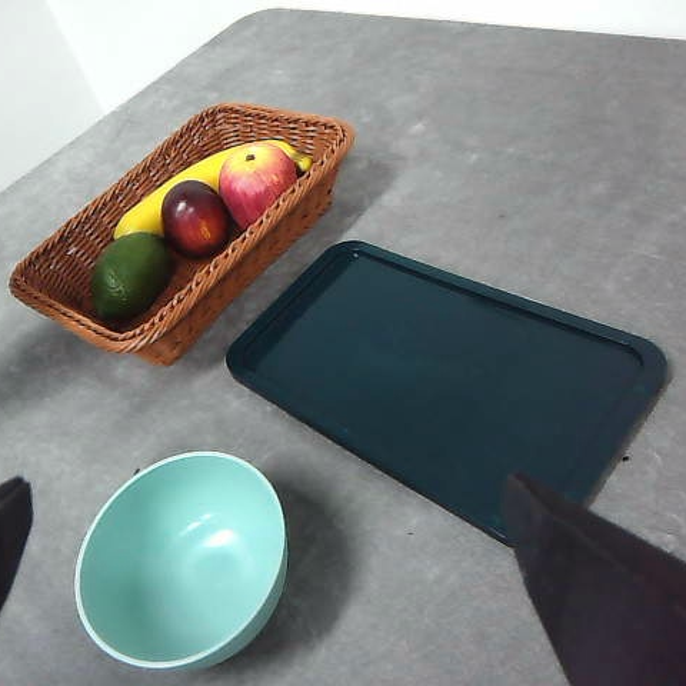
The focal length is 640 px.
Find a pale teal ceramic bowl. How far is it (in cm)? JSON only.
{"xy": [183, 560], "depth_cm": 39.7}
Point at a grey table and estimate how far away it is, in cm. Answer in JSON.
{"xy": [485, 129], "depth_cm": 61.1}
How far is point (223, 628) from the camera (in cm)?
36.4
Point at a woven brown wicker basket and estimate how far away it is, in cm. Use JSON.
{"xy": [270, 230], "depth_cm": 51.2}
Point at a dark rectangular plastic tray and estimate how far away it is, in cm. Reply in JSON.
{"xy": [448, 380], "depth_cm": 43.3}
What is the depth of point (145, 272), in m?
0.541
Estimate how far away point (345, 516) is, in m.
0.396
